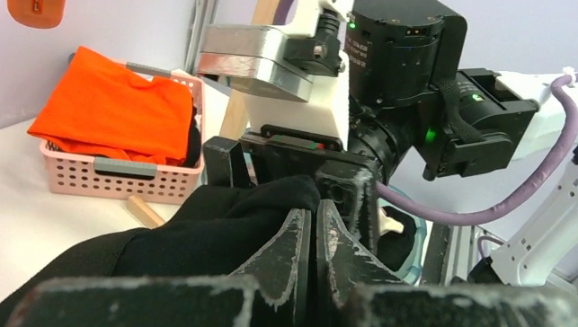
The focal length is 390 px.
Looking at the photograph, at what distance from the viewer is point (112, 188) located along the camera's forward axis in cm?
58.0

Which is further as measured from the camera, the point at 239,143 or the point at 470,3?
the point at 470,3

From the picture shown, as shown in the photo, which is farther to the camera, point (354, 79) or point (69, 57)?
point (69, 57)

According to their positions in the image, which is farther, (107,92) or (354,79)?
(107,92)

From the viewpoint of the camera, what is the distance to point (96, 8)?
2.208 ft

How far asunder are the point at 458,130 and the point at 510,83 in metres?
0.080

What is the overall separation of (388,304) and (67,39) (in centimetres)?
75.6

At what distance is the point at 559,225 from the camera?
434 mm

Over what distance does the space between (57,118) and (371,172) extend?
519mm

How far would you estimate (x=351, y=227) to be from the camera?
173mm

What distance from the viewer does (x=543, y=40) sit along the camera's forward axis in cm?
64.7

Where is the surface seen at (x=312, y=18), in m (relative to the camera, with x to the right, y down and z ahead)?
(0.010, -0.061, 0.161)

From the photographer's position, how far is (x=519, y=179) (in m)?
0.772

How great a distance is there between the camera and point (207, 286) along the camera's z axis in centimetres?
3.5

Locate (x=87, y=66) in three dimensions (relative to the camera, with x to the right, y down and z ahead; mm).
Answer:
(-315, -154, 632)

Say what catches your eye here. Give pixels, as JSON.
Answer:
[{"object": "black cloth", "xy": [192, 230]}]

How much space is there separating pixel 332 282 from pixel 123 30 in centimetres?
80.0

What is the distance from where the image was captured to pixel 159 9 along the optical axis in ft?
2.647
